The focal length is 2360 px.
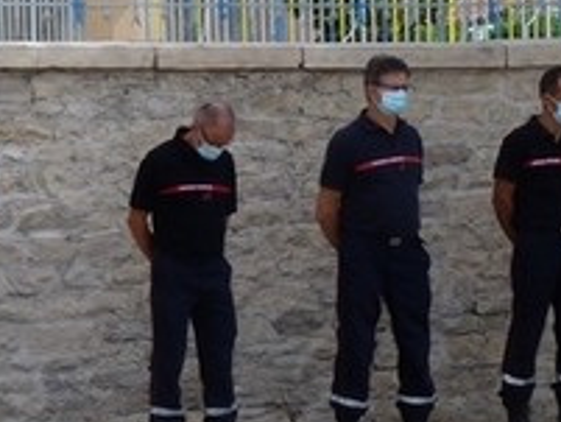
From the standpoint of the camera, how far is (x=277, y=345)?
10.7 m

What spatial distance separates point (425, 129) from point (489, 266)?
0.71 metres

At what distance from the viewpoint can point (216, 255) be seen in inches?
383

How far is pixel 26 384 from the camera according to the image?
10.1 m

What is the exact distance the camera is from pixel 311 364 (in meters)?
10.7

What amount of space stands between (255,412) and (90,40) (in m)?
1.82

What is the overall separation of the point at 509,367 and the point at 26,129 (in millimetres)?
2427

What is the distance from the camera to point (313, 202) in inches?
420

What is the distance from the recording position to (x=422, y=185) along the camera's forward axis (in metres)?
10.9

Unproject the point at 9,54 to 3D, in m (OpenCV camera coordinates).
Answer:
(-1.14, -0.66, 9.93)

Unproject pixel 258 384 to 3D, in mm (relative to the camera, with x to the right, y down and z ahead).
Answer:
(-101, 777, 10645)

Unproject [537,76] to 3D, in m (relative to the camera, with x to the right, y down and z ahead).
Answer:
(1.20, -0.63, 11.17)

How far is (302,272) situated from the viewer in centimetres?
1066

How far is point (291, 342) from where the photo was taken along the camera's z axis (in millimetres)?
10689

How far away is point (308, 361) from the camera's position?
10.7 metres

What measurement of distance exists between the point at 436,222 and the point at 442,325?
48 cm

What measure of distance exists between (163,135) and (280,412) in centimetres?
139

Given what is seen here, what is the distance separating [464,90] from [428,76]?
0.67ft
